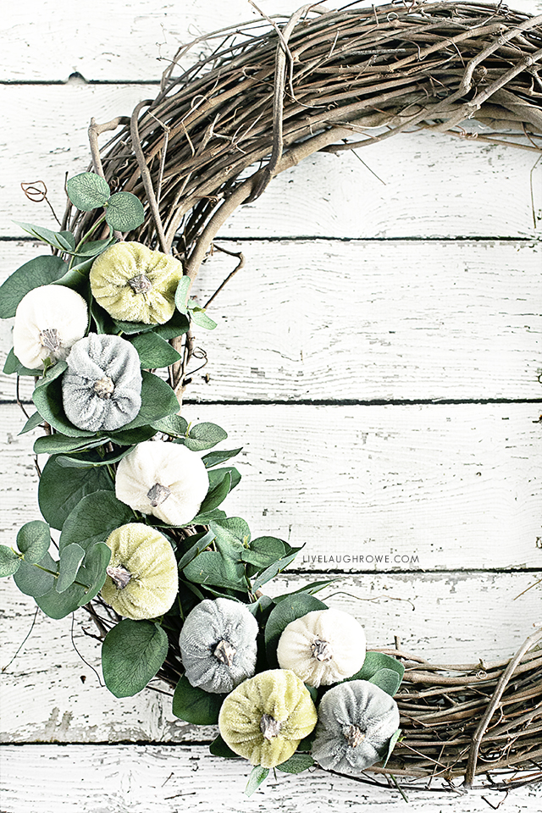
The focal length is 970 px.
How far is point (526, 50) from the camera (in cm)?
76.6
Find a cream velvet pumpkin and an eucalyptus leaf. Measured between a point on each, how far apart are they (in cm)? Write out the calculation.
Cream velvet pumpkin: pixel (163, 481), depth ~ 65.3 cm
Eucalyptus leaf: pixel (69, 490), depth ~ 69.8 cm
Difference in the image plane ~ 7.3 cm
Depth difference = 69.8 - 65.3 = 4.5 cm
Distance = sqrt(difference in the image plane**2 + depth difference**2) = sqrt(7.3**2 + 4.5**2) = 8.6 cm
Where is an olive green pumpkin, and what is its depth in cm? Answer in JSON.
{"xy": [268, 717], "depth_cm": 63.9}
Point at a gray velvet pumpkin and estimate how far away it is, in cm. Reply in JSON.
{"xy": [102, 383], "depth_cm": 63.1}
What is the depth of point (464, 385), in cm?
83.3
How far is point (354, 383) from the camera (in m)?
0.828
